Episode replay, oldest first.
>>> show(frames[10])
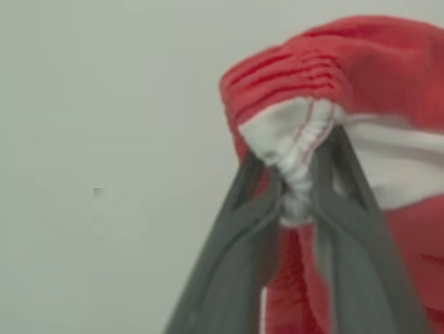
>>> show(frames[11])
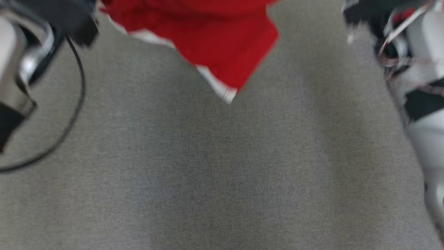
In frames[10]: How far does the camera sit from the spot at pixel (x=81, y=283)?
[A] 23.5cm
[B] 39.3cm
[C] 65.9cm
B
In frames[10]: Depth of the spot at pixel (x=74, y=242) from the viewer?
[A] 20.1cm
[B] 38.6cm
B
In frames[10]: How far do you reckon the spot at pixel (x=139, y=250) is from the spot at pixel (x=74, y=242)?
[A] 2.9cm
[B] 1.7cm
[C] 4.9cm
C
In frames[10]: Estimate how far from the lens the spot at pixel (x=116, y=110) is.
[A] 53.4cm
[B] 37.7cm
B
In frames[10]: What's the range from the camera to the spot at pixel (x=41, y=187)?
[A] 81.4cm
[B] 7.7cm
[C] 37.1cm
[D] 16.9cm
C
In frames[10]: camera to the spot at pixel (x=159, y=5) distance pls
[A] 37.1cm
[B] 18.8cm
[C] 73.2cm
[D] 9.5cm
A
